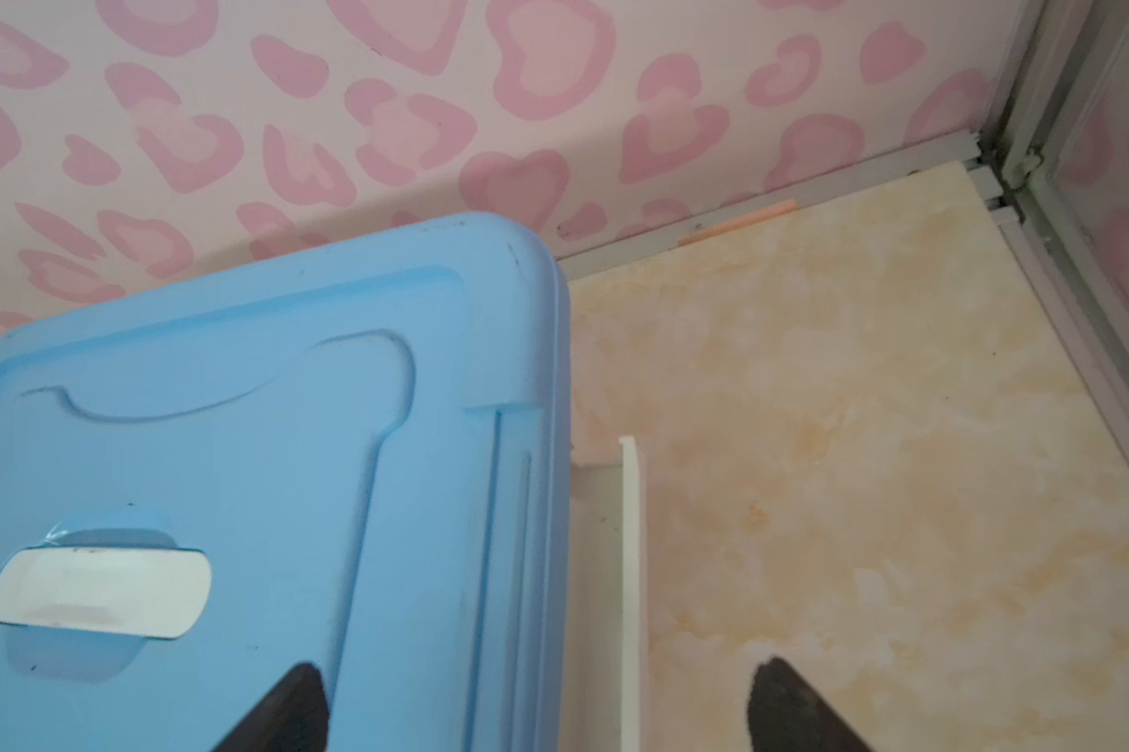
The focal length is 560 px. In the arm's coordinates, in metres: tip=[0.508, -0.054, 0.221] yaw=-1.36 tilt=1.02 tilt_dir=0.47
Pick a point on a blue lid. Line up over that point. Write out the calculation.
Blue lid: pixel (308, 415)
Spot straight below the gripper: (618, 695)
Offset right in the picture ≈ -0.089 m
Offset up in the picture ≈ 0.077 m
Picture right, in the arm's axes = (cos(yaw), sin(yaw)) = (cos(-1.36), sin(-1.36)) = (0.209, -0.978)
Picture up, in the arm's axes = (-sin(yaw), cos(yaw)) = (0.978, 0.209)
Move = offset right * picture right + offset up * picture up = -0.089 * (0.209, -0.978) + 0.077 * (0.978, 0.209) = (0.057, 0.103) m
New position = tip + move = (0.508, -0.054) + (0.057, 0.103) = (0.565, 0.049) m
Length of the move = sqrt(0.057^2 + 0.103^2) = 0.118 m
Lined up to begin with (within 0.02 m)? 0.118 >= 0.02, so no
